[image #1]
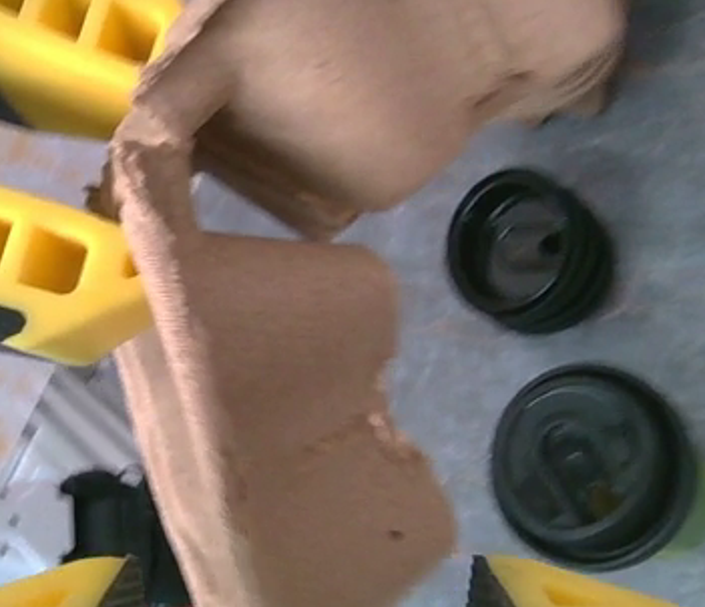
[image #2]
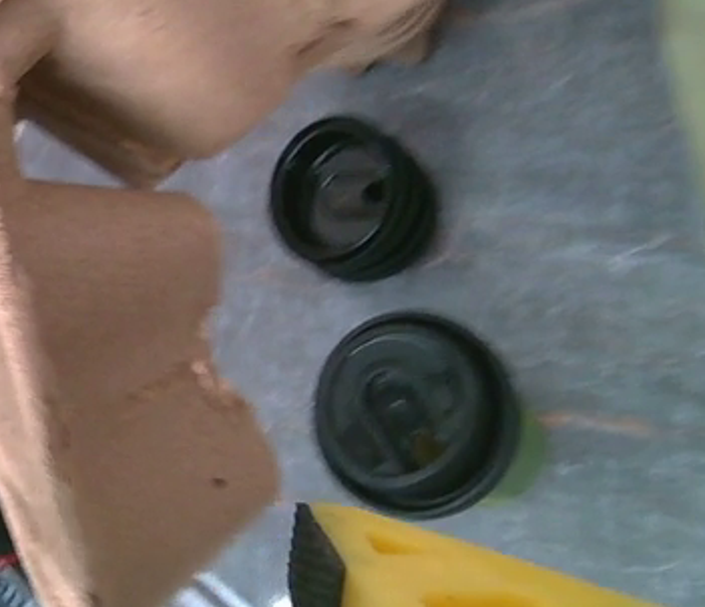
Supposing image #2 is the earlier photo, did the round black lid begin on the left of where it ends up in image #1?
Yes
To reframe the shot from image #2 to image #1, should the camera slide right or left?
Left
